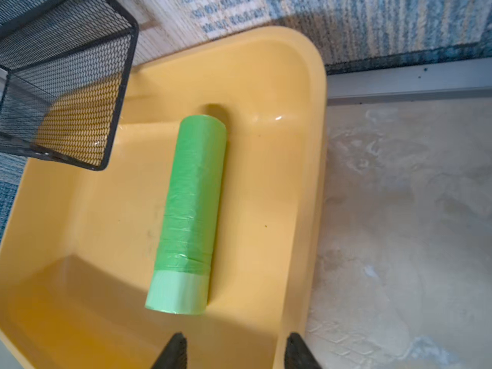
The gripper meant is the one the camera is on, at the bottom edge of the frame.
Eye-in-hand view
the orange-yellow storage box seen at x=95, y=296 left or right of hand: left
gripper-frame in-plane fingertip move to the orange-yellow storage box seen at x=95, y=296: left by 167mm and down by 135mm
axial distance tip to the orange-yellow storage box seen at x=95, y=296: 163mm
